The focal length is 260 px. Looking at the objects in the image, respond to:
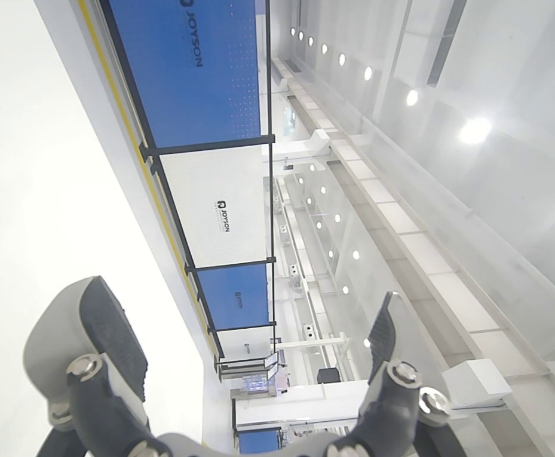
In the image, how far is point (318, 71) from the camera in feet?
22.156

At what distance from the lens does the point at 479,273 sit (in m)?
3.459

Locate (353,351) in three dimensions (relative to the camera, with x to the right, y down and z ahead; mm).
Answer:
(1211, 2060, 4341)

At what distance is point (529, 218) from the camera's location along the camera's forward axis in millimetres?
2968

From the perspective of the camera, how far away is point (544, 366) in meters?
2.777

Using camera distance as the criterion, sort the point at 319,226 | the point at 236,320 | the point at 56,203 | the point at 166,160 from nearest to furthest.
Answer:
the point at 56,203, the point at 166,160, the point at 236,320, the point at 319,226

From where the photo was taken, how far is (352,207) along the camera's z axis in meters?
5.169

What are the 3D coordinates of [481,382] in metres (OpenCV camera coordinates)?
(1.837, 1.438, 2.538)

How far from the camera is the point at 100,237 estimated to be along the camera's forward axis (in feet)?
1.049

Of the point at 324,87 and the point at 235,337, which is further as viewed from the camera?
the point at 324,87

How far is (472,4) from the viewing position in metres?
3.368

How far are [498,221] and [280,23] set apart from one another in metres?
6.626

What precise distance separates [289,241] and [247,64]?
13.375 ft

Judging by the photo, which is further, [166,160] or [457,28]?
[457,28]

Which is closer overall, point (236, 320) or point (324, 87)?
point (236, 320)

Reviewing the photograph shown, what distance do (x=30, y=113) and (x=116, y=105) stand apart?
1.834 meters

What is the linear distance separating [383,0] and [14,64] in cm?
564.6

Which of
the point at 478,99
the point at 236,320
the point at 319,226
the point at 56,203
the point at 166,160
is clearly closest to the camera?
the point at 56,203

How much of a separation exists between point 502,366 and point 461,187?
2.019 m

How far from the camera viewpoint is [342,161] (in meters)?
5.403

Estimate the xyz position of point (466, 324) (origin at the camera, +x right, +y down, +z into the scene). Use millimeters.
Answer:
(2043, 1098, 3126)

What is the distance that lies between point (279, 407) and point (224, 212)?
270.1 centimetres

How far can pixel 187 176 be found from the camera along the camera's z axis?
199.0cm
